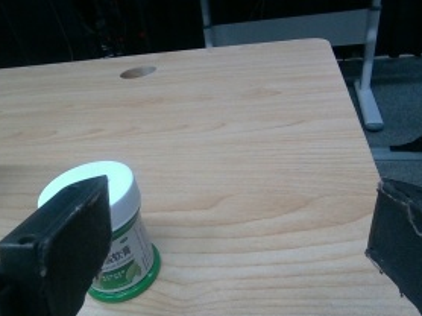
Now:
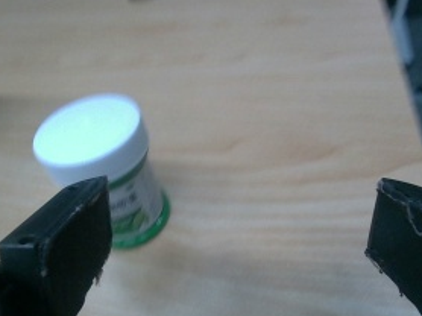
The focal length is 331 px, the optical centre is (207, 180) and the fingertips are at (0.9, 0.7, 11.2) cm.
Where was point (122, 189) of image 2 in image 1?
[117, 242]
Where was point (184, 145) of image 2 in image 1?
[172, 204]
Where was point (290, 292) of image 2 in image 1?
out of view
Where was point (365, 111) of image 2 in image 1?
[333, 167]
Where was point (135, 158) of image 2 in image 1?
[129, 214]
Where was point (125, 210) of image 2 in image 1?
[118, 262]
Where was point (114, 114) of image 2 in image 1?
[110, 175]
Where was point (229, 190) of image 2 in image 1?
[215, 242]
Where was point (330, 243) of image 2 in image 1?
[309, 286]
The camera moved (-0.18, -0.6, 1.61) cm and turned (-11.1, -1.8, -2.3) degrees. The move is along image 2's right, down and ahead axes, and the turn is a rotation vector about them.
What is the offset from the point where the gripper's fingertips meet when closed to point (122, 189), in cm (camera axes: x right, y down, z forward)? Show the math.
Match in image 1: (117, 242)
Lens distortion: small
With the camera's turn undone = (117, 242) rotated by (11.1, 1.8, 2.3) degrees = (128, 174)
Parallax in y = 174 − 189 = -15 px
Pixels from centre = 174 − 180 = -6 px
Depth = (focal length × move down − pixels from centre × move ahead) ÷ parallax = (331 × (-0.6) − (-6) × 1.61) ÷ (-15) = (-198.6 − (-9.66)) ÷ (-15) = -188.94 ÷ (-15) = 12.6 cm
Right of the camera = (x − centre x) × depth ÷ focal length = (122 − 207) × 12.6 ÷ 331 = -3.2 cm
Down from the camera = (y − centre y) × depth ÷ focal length = (189 − 180) × 12.6 ÷ 331 = 0.3 cm
Offset = (right, down, depth) − fingertips = (-3.2, 0.3, 12.6) − (0.9, 0.7, 11.2) = (-4.1, -0.4, 1.4) cm
Would closing now pinch that exact spot? maybe
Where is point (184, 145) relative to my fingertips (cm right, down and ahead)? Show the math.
Match in image 1: (172, 204)
Lens distortion: small
With the camera's turn undone = (172, 204) rotated by (11.1, 1.8, 2.3) degrees = (183, 138)
Parallax in y = 138 − 145 = -7 px, too small to triangulate
Estimated depth ≈ 19.0 cm
Right of the camera = (x − centre x) × depth ÷ focal length = (184 − 207) × 19.0 ÷ 331 = -1.3 cm
Down from the camera = (y − centre y) × depth ÷ focal length = (145 − 180) × 19.0 ÷ 331 = -2.0 cm
Offset = (right, down, depth) − fingertips = (-1.3, -2.0, 19.0) − (0.9, 0.7, 11.2) = (-2.2, -2.7, 7.8) cm
Would closing now pinch that exact spot? no
